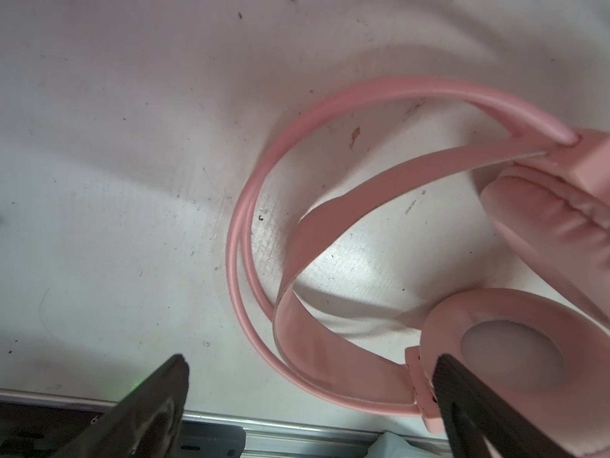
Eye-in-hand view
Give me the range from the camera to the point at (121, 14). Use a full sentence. Looking through the camera, the point at (121, 14) is about 4.2 inches away.
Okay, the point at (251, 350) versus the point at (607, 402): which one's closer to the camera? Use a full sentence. Of the point at (251, 350) and the point at (607, 402), nearest the camera position is the point at (607, 402).
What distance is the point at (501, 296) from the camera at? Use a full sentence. From the viewpoint of this photo, the point at (501, 296) is 6.9 inches away.
